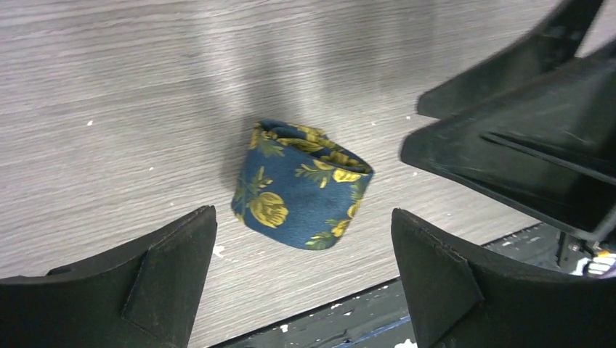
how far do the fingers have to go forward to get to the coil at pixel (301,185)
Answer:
approximately 3.3 cm
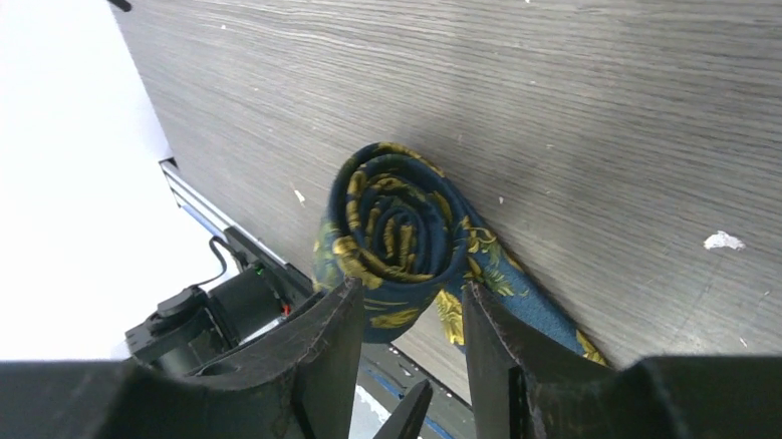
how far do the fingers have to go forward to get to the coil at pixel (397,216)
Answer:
approximately 4.8 cm
